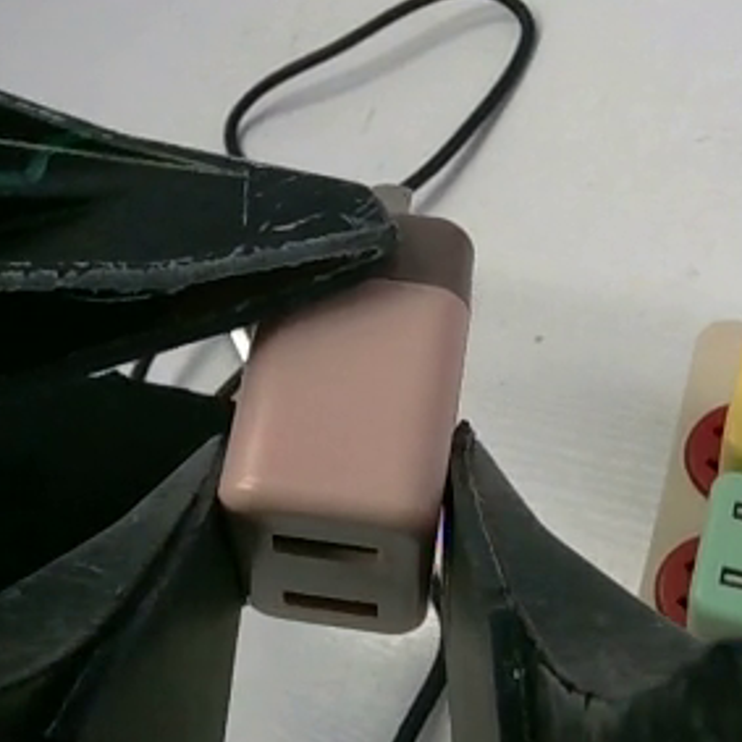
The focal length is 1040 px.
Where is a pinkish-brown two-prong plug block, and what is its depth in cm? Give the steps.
Pixel: (336, 449)
Opposite edges: (239, 388), (454, 421)
Size in the image = √((454 − 239)² + (421 − 388)²) = 218 px
True size ≈ 2.6 cm
Distance = focal length × true size ÷ size in the image = 1040 × 2.6 ÷ 218 = 12.4 cm
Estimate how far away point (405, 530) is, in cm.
11.6
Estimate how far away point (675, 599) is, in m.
0.306
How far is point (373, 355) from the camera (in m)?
0.126
